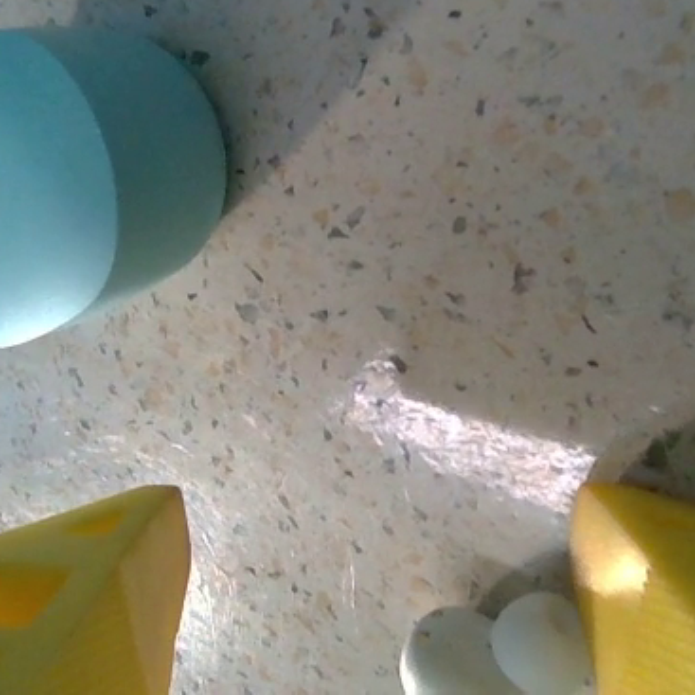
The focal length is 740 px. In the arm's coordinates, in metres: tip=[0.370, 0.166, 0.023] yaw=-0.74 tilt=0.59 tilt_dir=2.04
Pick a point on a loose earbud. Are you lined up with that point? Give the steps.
Loose earbud: pixel (481, 650)
Where the gripper would land: (431, 471)
Error right in the image ≈ 0.013 m
Error up in the image ≈ -0.017 m
Image right, in the arm's axes = (cos(yaw), sin(yaw)) = (cos(-0.74), sin(-0.74)) = (0.738, -0.674)
Image up, in the arm's axes = (-sin(yaw), cos(yaw)) = (0.674, 0.738)
Move = error right × image right + error up × image up = 0.013 × (0.738, -0.674) + (-0.017) × (0.674, 0.738) = (-0.002, -0.021) m
Goal = tip + move = (0.370, 0.166) + (-0.002, -0.021) = (0.368, 0.145) m
Distance to move = √((-0.002)² + (-0.021)²) = 0.021 m
Lined up (within 0.02 m)? 0.021 ≥ 0.02, so no
